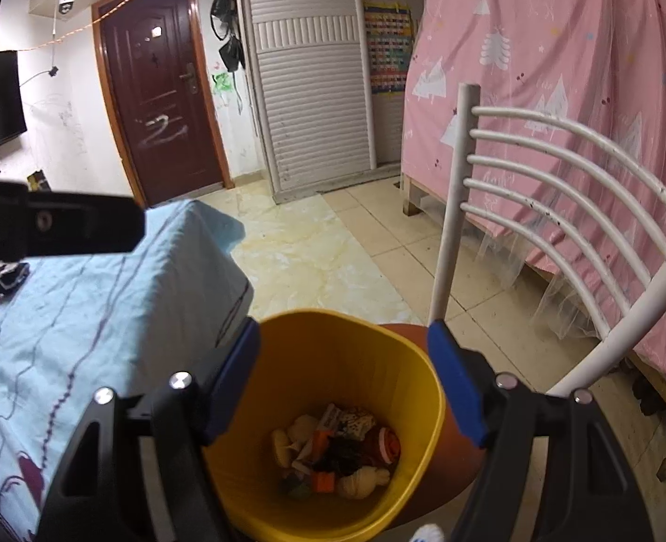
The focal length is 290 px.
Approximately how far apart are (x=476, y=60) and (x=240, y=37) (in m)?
1.318

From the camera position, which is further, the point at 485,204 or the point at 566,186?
the point at 485,204

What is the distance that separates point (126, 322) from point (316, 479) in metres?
0.302

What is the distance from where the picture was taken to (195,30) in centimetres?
141.8

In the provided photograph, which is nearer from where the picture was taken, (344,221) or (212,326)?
(212,326)

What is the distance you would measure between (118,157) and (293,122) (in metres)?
1.557

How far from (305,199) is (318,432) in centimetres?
176.4

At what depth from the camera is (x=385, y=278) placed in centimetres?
127.7

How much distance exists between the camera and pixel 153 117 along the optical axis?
5.796 ft

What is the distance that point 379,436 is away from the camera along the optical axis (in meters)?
0.344

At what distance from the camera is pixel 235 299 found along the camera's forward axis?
0.360 meters

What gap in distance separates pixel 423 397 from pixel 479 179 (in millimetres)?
1036

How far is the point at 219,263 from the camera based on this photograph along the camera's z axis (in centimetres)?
33.1

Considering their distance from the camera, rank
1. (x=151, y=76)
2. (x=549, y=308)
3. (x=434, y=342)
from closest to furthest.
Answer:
(x=434, y=342) → (x=549, y=308) → (x=151, y=76)

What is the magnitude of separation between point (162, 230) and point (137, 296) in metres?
0.096

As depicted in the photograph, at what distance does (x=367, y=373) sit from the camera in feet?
1.082

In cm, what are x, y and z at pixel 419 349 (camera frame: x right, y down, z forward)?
(7.9, 7.4, 25.4)

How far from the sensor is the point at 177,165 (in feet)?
6.842

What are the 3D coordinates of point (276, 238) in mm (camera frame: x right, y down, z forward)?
(-325, -183, 1627)

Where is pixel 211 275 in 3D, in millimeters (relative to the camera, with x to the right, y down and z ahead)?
(-136, 6, 302)

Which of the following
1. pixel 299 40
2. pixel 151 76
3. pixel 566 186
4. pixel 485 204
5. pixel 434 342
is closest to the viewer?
pixel 434 342

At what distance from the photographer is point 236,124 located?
203.9 centimetres

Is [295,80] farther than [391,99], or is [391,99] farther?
[391,99]
